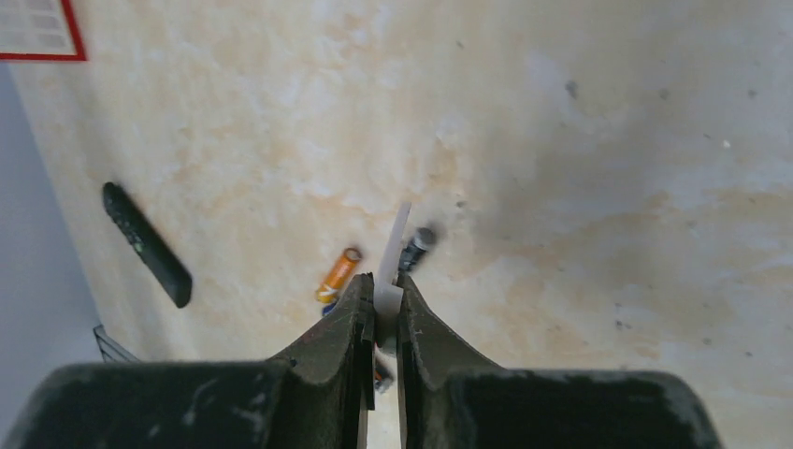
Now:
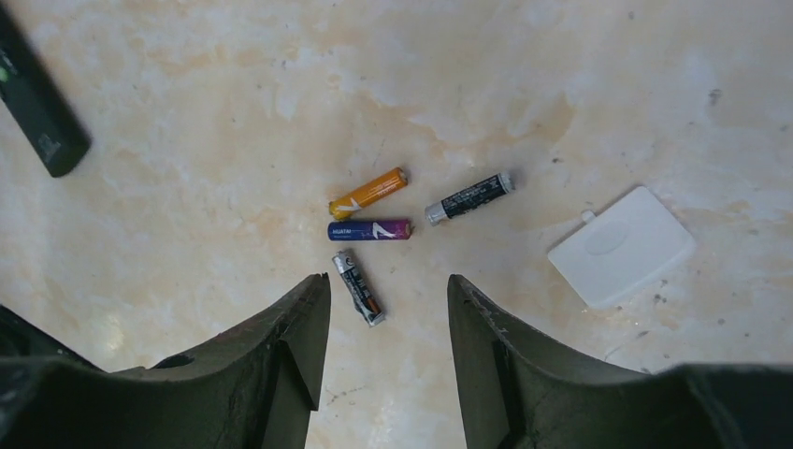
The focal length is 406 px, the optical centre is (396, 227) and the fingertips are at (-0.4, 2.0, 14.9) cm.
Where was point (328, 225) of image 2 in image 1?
[323, 309]
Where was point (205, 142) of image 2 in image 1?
[241, 260]
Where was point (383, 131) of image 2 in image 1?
[331, 219]
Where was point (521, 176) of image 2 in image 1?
[438, 228]
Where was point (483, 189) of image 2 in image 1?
[405, 253]
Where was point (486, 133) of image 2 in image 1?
[397, 196]
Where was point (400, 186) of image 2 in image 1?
[353, 264]
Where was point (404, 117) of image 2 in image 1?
[339, 202]
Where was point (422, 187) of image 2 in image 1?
[372, 259]
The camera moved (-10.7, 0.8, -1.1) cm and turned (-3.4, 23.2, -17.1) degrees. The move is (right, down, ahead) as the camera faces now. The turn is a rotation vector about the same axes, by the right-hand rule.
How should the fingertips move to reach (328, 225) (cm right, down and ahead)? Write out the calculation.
In image 1: (323, 309)
Lens distortion: small
With the camera's turn undone = (323, 309) rotated by (3.4, -23.2, 17.1) degrees = (110, 240)
Parallax in x = 110 - 328 = -218 px
Pixels from centre = 110 - 396 = -286 px
Depth = (focal length · move right - pixels from centre · move ahead) / parallax = (406 · (-10.7) - (-286) · (-1.1)) / (-218) = (-4344.2 - 314.6) / (-218) = -4658.8 / (-218) = 21.4 cm
Right of the camera = (x - centre x) · depth / focal length = (328 - 396) · 21.4 / 406 = -3.6 cm
Down from the camera = (y - centre y) · depth / focal length = (225 - 227) · 21.4 / 406 = -0.1 cm
From the fingertips = (right, down, depth) - fingertips = (-3.6, -0.1, 21.4) - (-0.4, 2.0, 14.9) = (-3.2, -2.1, 6.5) cm
Between the fingers? no
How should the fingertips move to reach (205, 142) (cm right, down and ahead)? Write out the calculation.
In image 1: (241, 260)
Lens distortion: small
With the camera's turn undone = (241, 260) rotated by (3.4, -23.2, 17.1) degrees = (5, 151)
Parallax in x = 5 - 205 = -200 px
Pixels from centre = 5 - 396 = -391 px
Depth = (focal length · move right - pixels from centre · move ahead) / parallax = (406 · (-10.7) - (-391) · (-1.1)) / (-200) = (-4344.2 - 430.1) / (-200) = -4774.3 / (-200) = 23.9 cm
Right of the camera ≈ -11.4 cm
Down from the camera ≈ -5.0 cm
From the fingertips = (right, down, depth) - fingertips = (-11.4, -5.0, 23.9) - (-0.4, 2.0, 14.9) = (-11.0, -7.0, 9.0) cm
Between the fingers? no
